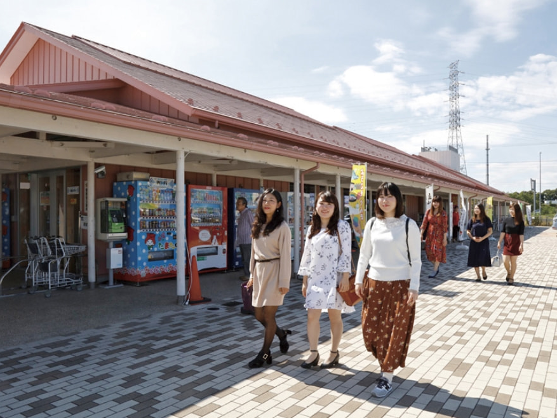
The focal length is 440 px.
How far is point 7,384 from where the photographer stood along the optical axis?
156 inches

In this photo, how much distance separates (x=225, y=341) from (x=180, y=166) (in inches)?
120

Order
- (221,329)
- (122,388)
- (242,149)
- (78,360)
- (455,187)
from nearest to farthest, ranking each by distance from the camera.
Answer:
(122,388) → (78,360) → (221,329) → (242,149) → (455,187)

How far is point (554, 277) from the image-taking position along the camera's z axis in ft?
32.6

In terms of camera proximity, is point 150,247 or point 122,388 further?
point 150,247

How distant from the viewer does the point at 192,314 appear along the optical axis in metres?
6.53

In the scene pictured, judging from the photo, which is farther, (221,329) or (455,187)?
(455,187)

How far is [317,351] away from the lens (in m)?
4.30

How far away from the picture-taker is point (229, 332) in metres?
5.52

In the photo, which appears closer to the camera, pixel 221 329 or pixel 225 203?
pixel 221 329

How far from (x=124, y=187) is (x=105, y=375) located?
5.43m

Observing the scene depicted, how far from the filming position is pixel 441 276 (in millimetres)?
10304

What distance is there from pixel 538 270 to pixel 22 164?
12951mm

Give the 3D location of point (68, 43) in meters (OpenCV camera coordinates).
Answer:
(-5.19, -4.10, 10.93)

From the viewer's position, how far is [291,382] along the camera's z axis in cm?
396

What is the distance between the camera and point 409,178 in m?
14.3

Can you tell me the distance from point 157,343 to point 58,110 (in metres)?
2.93

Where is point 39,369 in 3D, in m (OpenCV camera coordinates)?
(-2.35, 1.57, 4.34)

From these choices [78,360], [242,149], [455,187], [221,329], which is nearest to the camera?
[78,360]

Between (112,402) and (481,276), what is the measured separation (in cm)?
905

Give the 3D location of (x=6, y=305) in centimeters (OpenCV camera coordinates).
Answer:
(-432, 153, 702)

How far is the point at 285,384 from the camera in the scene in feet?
12.8

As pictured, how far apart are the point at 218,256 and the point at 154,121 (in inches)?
186
